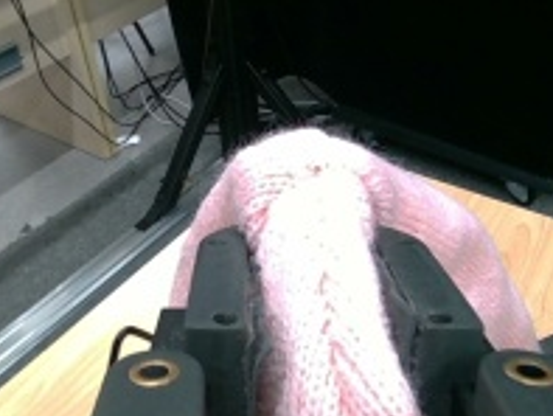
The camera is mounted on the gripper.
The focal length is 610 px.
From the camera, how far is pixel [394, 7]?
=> 53.4in
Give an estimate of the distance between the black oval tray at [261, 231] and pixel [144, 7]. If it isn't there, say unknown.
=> unknown
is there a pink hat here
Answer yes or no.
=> yes
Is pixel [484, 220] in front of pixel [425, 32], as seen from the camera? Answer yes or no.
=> yes
